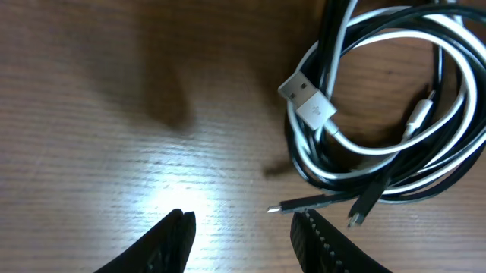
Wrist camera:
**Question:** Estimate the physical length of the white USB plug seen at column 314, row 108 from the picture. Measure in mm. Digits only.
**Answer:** 26

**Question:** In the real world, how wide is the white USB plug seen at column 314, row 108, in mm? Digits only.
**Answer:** 14

